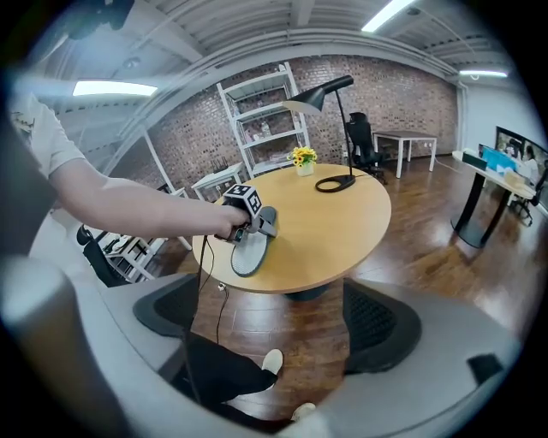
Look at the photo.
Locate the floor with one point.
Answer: <275, 316>
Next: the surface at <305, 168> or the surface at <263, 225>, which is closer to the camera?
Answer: surface at <263, 225>
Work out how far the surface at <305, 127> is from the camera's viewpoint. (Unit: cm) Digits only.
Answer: 188.1
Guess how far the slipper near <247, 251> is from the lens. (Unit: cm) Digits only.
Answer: 43.7
